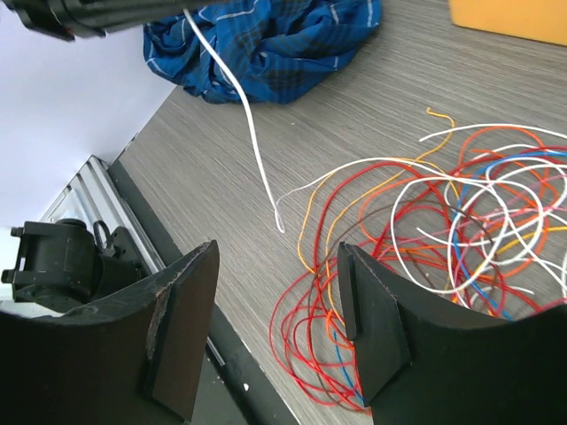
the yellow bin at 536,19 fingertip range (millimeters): 319
